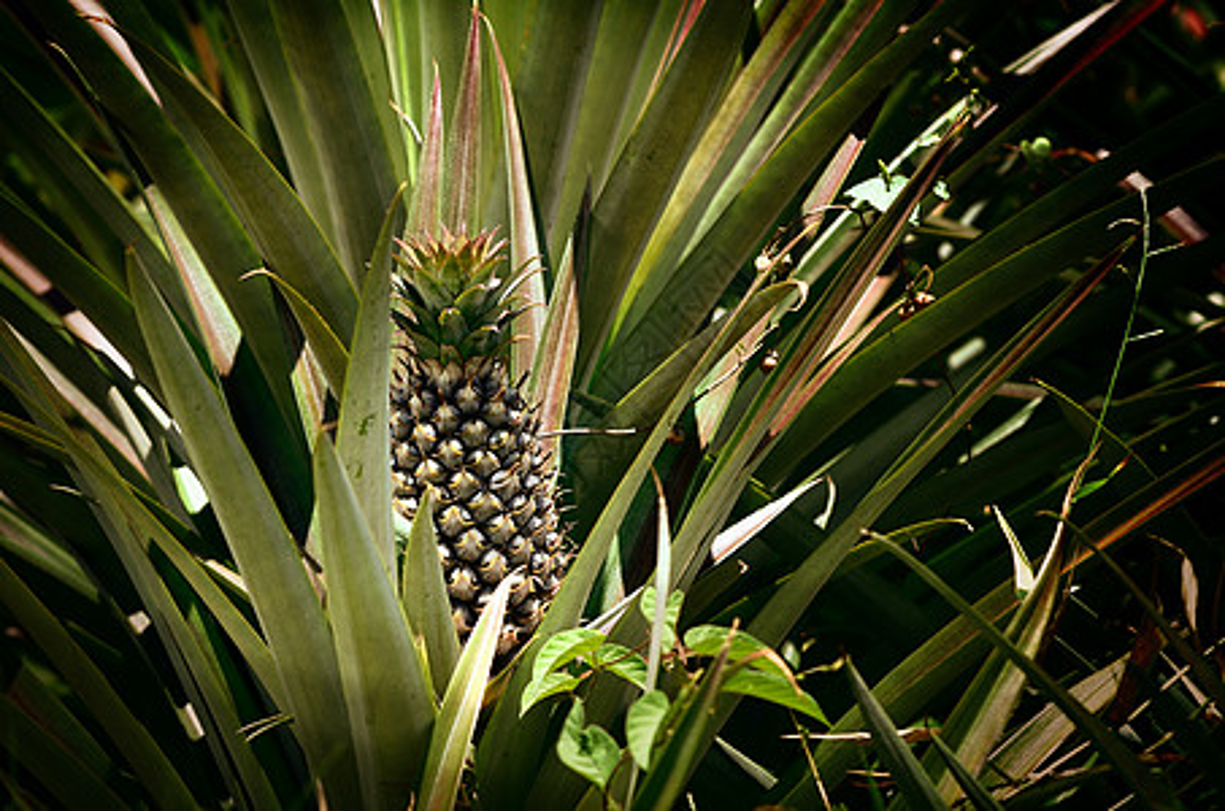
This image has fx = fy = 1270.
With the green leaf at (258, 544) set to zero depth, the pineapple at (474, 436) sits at 11.7 cm.
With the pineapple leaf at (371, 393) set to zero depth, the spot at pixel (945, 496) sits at 25.1 cm.
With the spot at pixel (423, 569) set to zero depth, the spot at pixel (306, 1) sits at 12.4 cm.
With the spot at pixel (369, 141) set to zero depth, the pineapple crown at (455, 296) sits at -11.0 cm.
